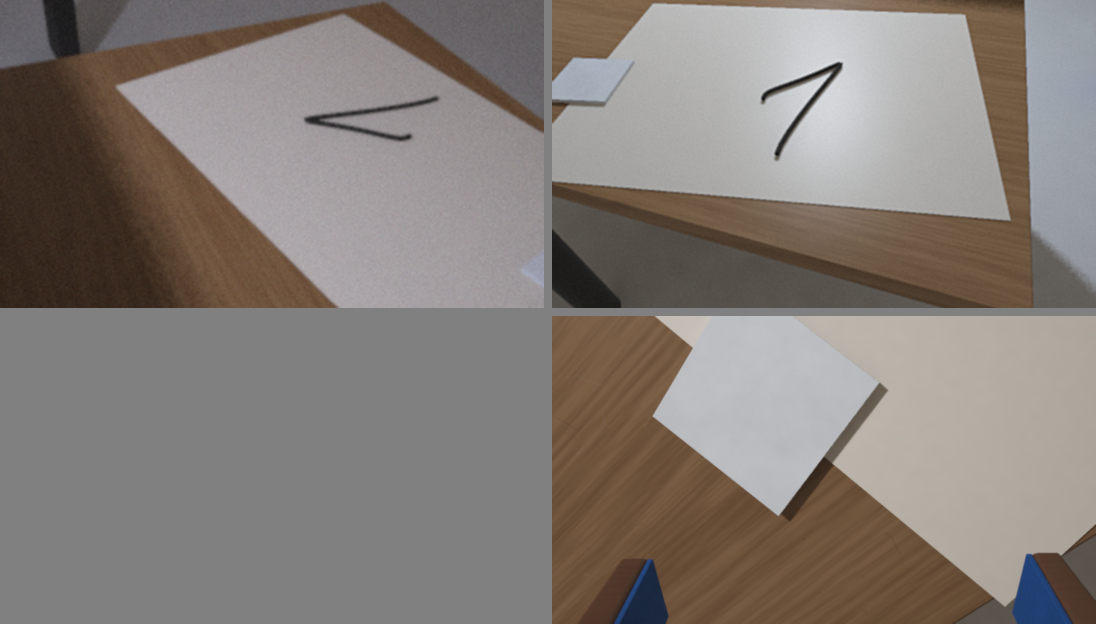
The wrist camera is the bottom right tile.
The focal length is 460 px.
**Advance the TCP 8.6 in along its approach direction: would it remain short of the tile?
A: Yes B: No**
B

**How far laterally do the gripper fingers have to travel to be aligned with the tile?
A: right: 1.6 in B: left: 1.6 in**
B

